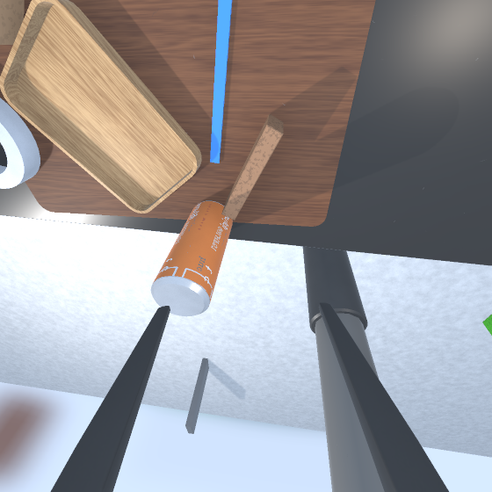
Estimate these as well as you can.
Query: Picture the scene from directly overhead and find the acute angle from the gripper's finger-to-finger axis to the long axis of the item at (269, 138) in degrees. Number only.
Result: 63
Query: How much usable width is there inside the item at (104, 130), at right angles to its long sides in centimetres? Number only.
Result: 11
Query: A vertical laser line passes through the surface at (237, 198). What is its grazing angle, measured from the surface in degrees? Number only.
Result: 90
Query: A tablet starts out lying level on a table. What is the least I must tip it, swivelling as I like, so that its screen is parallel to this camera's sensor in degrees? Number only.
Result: 40
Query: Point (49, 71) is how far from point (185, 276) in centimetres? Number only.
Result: 23
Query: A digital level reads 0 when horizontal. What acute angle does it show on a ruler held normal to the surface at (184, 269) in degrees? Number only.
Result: 0
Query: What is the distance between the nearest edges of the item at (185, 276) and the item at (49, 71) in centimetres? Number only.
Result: 3
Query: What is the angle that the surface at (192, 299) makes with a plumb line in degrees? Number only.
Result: 90
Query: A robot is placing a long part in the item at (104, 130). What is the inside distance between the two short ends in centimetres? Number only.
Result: 16
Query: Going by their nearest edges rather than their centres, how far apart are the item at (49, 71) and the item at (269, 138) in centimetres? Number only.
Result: 4
